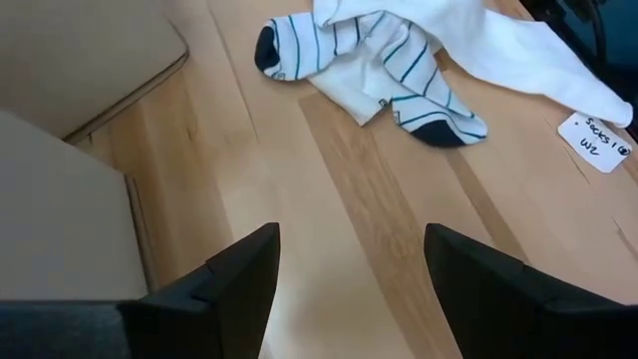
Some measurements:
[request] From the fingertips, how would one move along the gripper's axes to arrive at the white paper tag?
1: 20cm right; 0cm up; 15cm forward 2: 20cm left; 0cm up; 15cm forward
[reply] 1
